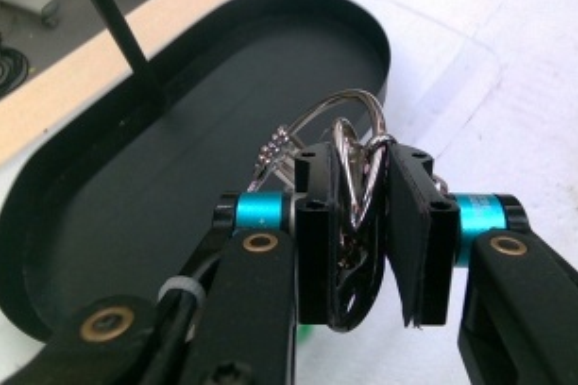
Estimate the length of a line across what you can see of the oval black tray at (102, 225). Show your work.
Real span ~ 30.1 cm
Edge pixels: (2, 308), (345, 0)
Span in pixels = sqrt((345 - 2)**2 + (308 - 0)**2) = 461 px
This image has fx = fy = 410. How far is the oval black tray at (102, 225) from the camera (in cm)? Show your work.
Depth = focal length * real span / span in pixels = 410 * 30.1 / 461 = 26.8 cm
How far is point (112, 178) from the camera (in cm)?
28.2
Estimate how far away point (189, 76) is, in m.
0.325
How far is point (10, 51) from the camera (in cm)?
129.1
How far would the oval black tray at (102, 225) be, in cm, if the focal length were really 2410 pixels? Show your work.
Depth = focal length * real span / span in pixels = 2410 * 30.1 / 461 = 157.4 cm
